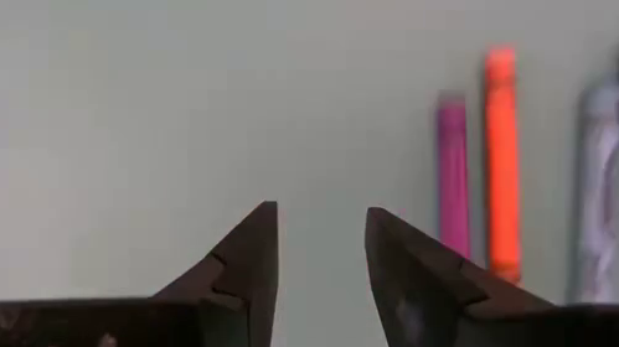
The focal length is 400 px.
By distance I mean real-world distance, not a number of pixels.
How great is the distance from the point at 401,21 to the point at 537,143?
61 mm

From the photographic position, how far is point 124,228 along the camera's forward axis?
14.6cm

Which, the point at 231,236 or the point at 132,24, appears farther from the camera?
the point at 132,24

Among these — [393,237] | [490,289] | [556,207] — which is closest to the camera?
[490,289]

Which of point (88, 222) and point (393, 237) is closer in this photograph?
point (393, 237)

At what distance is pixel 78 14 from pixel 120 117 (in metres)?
0.047

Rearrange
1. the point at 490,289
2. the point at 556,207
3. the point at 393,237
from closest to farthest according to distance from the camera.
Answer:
the point at 490,289
the point at 393,237
the point at 556,207

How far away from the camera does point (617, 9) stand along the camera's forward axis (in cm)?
13.3

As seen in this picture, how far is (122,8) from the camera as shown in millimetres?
151

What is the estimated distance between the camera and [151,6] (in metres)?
0.150

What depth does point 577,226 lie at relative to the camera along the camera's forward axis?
13.1cm

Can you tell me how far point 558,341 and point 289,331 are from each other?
4.17 inches

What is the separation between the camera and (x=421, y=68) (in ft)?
0.455

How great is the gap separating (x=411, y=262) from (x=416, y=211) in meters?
0.061

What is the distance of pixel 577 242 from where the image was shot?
0.427 ft

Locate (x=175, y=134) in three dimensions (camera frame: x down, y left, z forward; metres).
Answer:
(-0.015, 0.050, 0.147)

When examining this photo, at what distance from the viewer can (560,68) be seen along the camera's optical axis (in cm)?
13.4

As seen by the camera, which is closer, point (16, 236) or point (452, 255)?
point (452, 255)

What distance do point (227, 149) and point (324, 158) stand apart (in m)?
0.035

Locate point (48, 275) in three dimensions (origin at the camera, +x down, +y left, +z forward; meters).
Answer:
(0.039, 0.099, 0.148)

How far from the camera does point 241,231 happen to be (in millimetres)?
85

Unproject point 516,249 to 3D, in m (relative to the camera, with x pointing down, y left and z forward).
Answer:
(0.023, -0.064, 0.127)

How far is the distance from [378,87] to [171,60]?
0.078 meters
